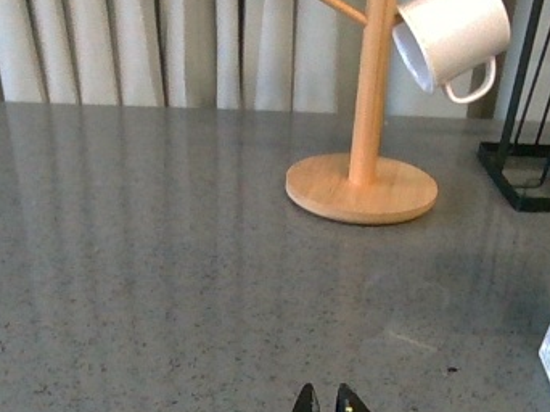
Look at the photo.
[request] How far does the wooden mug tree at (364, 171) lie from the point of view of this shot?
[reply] 53.3cm
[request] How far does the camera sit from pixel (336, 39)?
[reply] 71.9cm
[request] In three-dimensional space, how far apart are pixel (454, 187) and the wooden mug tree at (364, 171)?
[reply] 9.8cm
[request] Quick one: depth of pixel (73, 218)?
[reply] 48.9cm
